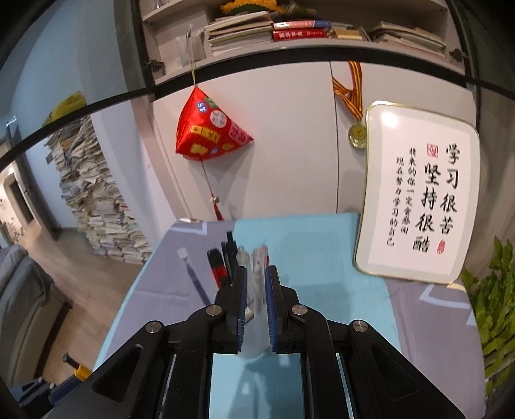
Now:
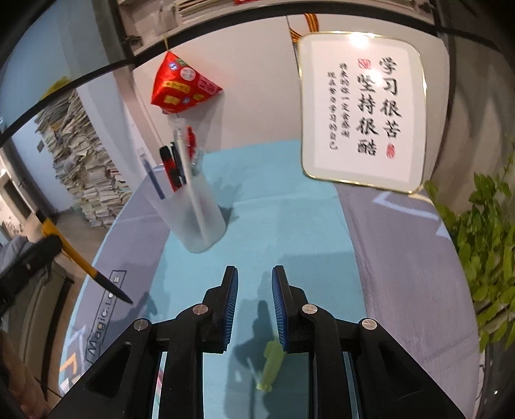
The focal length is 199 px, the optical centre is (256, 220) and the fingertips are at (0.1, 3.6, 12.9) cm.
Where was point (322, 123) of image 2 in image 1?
[384, 217]
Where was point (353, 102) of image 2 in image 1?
[417, 195]
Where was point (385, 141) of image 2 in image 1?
[438, 237]
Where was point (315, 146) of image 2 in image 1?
[372, 240]
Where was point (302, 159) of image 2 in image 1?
[356, 253]
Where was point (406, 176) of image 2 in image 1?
[448, 270]
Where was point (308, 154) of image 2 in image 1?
[364, 248]
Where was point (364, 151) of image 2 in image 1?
[418, 248]
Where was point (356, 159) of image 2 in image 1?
[409, 256]
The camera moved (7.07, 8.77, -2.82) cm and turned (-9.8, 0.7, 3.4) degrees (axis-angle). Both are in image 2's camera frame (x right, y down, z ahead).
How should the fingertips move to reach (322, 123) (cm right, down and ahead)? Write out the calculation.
In image 1: (384, 217)
Lens distortion: too large to triangulate
Depth by eye ≈ 25.2 cm
Right of the camera ≈ 9.6 cm
Down from the camera ≈ -13.9 cm
From the fingertips = (right, down, depth) - fingertips = (9.6, -13.9, 25.2) - (0.1, 3.6, 12.9) = (9.5, -17.5, 12.3) cm
Would closing now pinch that exact spot? no
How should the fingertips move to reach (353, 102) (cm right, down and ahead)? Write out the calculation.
In image 1: (417, 195)
Lens distortion: too large to triangulate
Depth by eye ≈ 21.8 cm
Right of the camera ≈ 13.6 cm
Down from the camera ≈ -16.6 cm
From the fingertips = (right, down, depth) - fingertips = (13.6, -16.6, 21.8) - (0.1, 3.6, 12.9) = (13.5, -20.2, 8.9) cm
Would closing now pinch that exact spot? no
